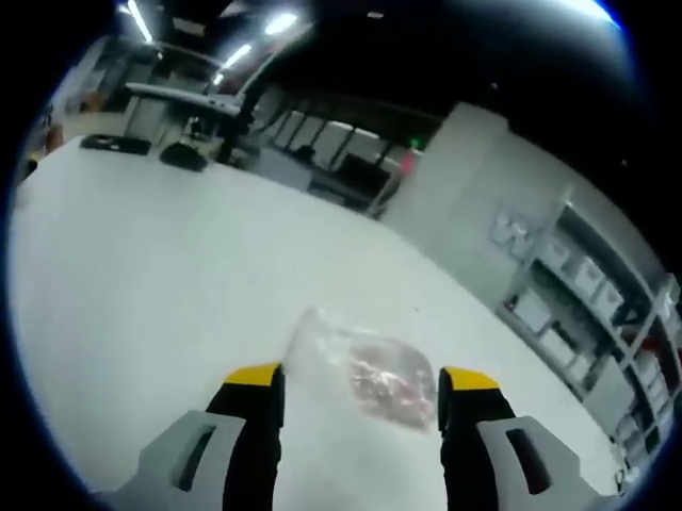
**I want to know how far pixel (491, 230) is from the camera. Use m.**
roughly 2.217 meters

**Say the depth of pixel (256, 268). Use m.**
roughly 0.200 meters

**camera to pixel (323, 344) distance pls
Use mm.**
roughly 167 millimeters

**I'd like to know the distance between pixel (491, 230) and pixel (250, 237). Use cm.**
roughly 261.2 centimeters

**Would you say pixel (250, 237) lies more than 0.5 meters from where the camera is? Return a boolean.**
false

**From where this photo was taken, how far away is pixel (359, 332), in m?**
roughly 0.207 meters

